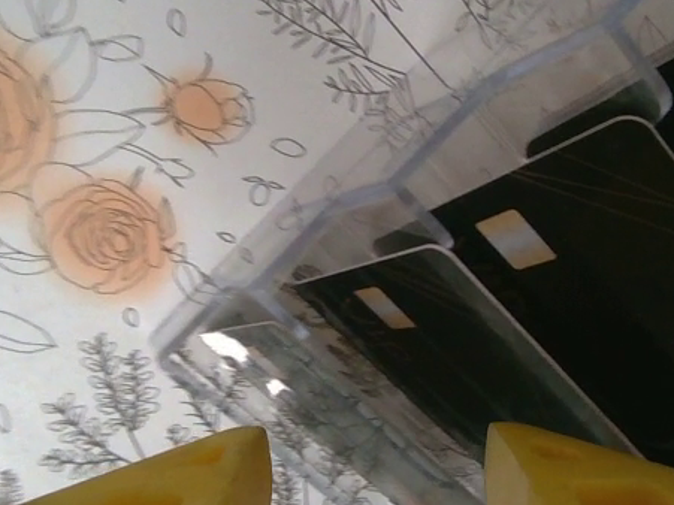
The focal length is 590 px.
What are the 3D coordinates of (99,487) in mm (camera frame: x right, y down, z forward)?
(-29, 29, 74)

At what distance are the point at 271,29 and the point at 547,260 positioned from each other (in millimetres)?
94

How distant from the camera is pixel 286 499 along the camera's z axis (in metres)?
0.160

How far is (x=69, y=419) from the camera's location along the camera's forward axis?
0.145 m

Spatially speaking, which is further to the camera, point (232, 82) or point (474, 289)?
point (232, 82)

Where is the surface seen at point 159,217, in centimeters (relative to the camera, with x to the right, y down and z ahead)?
(-4.3, -0.9, 14.4)

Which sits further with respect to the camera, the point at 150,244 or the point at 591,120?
the point at 150,244

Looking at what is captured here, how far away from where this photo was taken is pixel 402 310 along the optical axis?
103 millimetres

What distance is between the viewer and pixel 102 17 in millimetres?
136

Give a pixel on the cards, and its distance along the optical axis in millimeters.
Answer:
(607, 275), 84 millimeters

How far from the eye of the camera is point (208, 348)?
0.150 metres

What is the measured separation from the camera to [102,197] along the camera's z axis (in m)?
0.141

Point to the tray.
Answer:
[517,66]

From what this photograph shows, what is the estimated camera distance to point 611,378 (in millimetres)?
98

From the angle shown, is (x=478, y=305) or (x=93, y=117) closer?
(x=478, y=305)

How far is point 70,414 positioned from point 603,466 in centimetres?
12.2

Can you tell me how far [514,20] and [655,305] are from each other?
0.344 feet

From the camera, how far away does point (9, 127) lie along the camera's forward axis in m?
0.135

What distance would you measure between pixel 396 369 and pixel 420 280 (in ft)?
0.117
